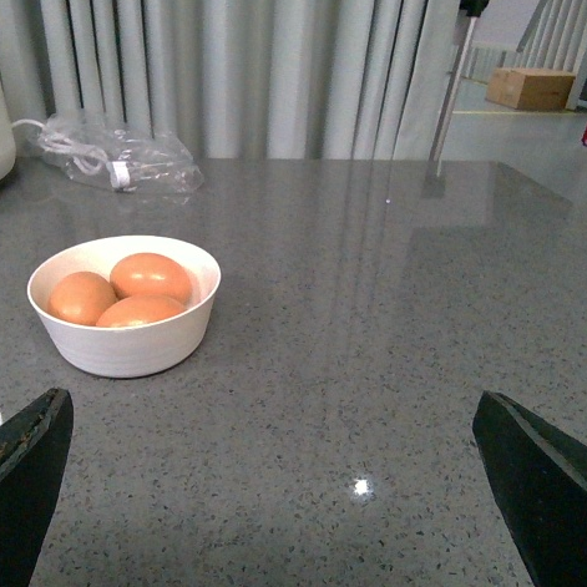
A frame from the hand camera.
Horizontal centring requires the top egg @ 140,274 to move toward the right.
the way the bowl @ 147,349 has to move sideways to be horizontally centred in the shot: right.
